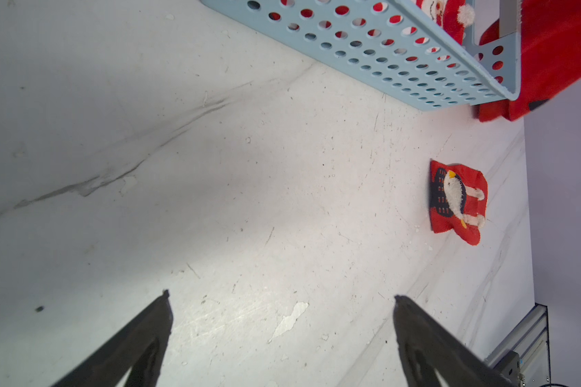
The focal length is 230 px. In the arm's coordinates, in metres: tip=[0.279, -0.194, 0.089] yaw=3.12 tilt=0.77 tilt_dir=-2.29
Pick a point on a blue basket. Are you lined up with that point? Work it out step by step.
Blue basket: at (433, 80)
Where the gripper would land if lowered vertically: (231, 268)
Offset right in the picture ~ 0.157 m
Offset up in the picture ~ 0.139 m
Picture right, in the arm's axes = (cos(yaw), sin(yaw)) = (cos(3.12), sin(3.12)) = (-1.000, 0.022)
Picture up, in the arm's axes = (-sin(yaw), cos(yaw)) = (-0.022, -1.000)
Move = offset right * picture right + offset up * picture up = 0.157 * (-1.000, 0.022) + 0.139 * (-0.022, -1.000) = (-0.160, -0.136) m
Target = tip + move = (0.279, -0.194) + (-0.160, -0.136) = (0.119, -0.330) m
Distance to move = sqrt((-0.160)**2 + (-0.136)**2) = 0.210 m
Lined up (within 0.02 m)? 0.210 >= 0.02, so no
